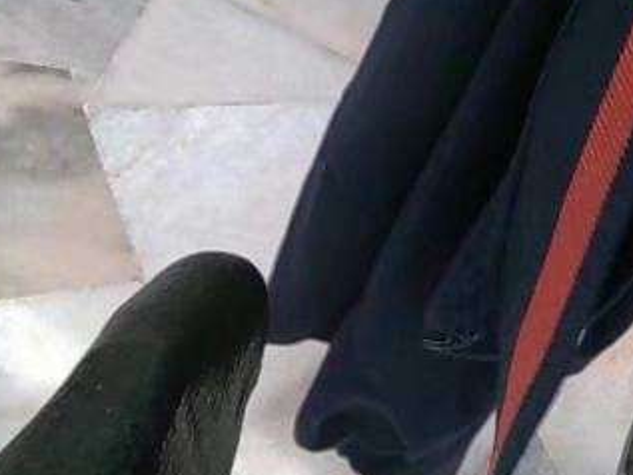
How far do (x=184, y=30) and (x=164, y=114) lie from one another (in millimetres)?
125

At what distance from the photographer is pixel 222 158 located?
929mm

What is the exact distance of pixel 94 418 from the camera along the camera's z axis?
67mm

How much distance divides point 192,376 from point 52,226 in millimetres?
845

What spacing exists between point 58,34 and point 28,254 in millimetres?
288

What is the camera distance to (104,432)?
0.07 meters

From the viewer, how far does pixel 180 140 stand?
93.7 cm

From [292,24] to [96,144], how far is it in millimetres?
284

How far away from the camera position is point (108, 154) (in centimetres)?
92.4

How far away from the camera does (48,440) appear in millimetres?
65

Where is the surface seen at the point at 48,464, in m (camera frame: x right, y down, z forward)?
(-0.020, 0.017, 0.063)

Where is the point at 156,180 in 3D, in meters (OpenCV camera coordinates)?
(-0.171, -0.062, 0.912)

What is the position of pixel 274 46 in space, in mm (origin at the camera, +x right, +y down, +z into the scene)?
(-49, -233, 1008)

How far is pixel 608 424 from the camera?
0.80 meters

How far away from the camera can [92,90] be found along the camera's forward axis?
0.96 m

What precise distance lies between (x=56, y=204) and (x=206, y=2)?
1.058 ft

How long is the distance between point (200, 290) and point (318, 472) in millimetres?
708

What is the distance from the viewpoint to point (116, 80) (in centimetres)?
97.1
